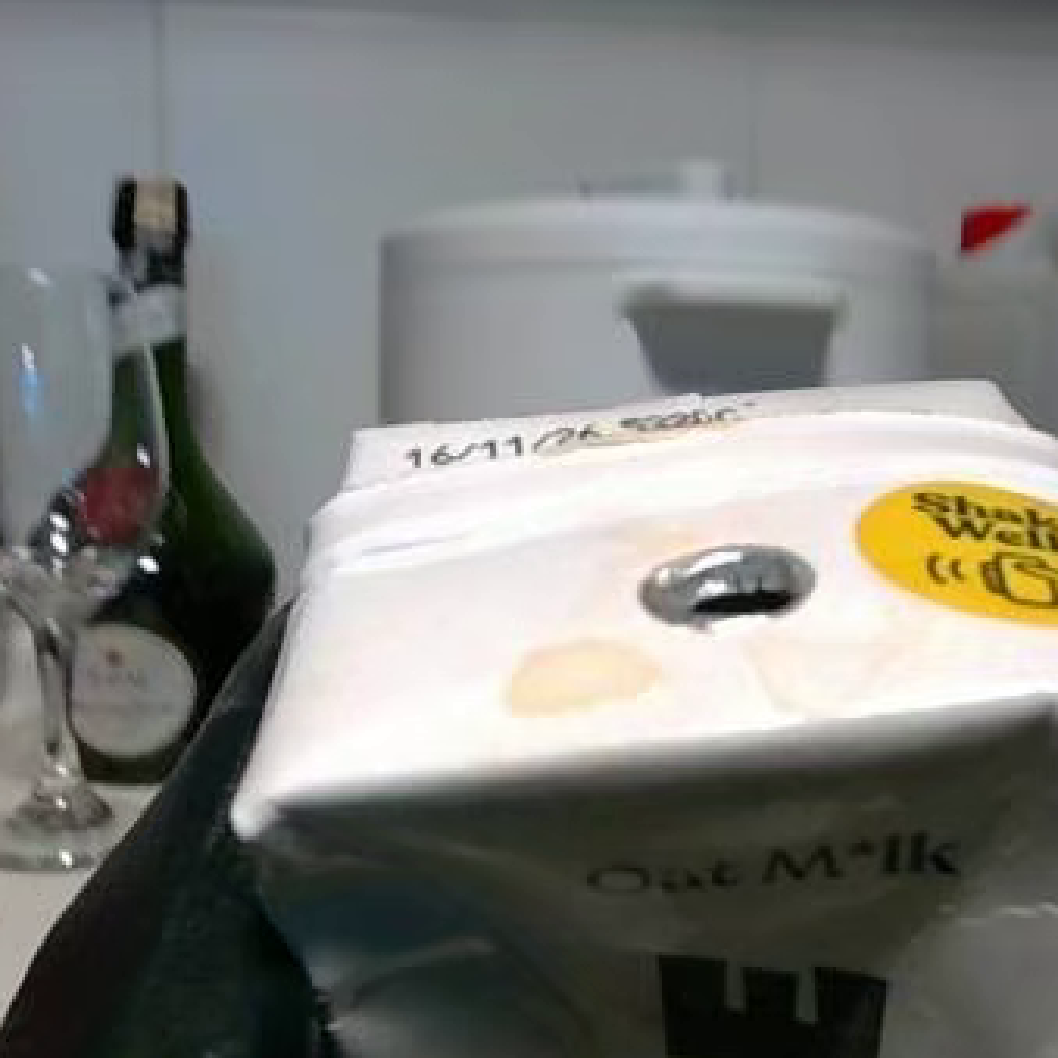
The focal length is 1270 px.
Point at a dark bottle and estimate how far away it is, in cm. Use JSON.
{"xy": [163, 538], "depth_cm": 47.8}
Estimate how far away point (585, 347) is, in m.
0.368
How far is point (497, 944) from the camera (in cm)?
6.1
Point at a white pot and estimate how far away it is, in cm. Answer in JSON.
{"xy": [656, 338], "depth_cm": 36.3}
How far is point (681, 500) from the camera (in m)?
0.071
